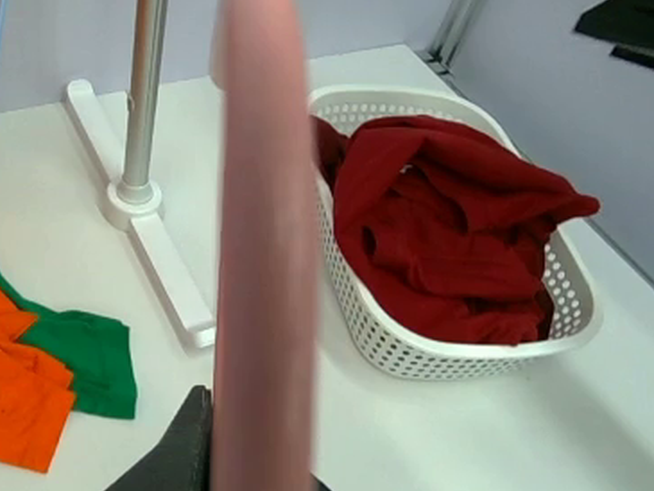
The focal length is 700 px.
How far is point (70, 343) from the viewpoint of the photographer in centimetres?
55.8

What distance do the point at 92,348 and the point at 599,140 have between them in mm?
704

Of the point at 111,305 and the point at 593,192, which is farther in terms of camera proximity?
the point at 593,192

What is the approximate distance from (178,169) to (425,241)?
28.6 cm

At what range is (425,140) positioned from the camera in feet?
2.099

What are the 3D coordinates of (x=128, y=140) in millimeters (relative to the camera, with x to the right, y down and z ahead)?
(-179, -94, 624)

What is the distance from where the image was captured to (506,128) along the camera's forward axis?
107.0 centimetres

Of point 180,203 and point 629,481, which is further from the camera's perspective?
point 180,203

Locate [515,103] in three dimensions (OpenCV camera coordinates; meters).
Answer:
(0.260, -0.197, 1.048)

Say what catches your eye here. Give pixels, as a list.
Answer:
- bare pink hanger [257, 241]

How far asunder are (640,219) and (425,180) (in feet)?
1.383

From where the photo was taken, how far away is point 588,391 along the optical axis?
2.339ft

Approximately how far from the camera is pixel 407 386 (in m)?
0.652

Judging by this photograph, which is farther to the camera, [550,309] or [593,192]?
[593,192]

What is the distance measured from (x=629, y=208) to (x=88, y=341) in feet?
2.312

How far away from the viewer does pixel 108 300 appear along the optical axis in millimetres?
618

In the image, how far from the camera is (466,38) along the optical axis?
42.95 inches

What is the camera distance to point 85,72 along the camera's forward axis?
0.775m
